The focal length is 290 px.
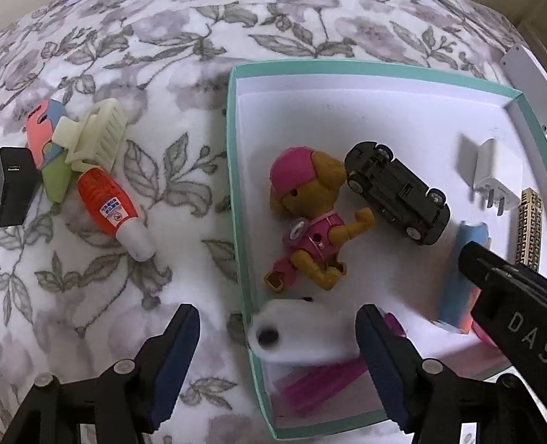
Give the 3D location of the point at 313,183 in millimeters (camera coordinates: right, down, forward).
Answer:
(20, -20, 148)

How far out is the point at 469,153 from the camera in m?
0.202

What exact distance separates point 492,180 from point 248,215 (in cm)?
17.8

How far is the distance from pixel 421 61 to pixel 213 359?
1.025 ft

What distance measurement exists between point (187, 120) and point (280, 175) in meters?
0.097

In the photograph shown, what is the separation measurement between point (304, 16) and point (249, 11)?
5.5 cm

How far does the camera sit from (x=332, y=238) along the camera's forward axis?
14.9 centimetres

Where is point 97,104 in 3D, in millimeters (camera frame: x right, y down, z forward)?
(-130, -89, 177)

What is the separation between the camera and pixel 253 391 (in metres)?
0.152

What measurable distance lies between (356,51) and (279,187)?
17.6 cm

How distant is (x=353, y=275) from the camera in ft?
0.560

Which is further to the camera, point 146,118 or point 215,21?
point 215,21

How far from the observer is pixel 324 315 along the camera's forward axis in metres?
0.125

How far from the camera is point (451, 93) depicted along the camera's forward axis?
0.700 feet

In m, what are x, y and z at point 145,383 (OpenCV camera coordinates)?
(-0.033, 0.040, 0.061)

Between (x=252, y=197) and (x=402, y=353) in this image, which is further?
(x=252, y=197)

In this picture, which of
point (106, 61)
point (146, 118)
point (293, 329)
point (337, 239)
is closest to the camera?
point (293, 329)

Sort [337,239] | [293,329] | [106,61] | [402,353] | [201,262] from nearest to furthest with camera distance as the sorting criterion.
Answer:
[402,353]
[293,329]
[337,239]
[201,262]
[106,61]

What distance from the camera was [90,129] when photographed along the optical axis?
172mm

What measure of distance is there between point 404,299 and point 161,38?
30.4 centimetres

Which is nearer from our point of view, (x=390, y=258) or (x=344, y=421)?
(x=344, y=421)

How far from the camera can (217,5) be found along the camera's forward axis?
23.4cm

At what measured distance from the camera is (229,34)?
23.0cm
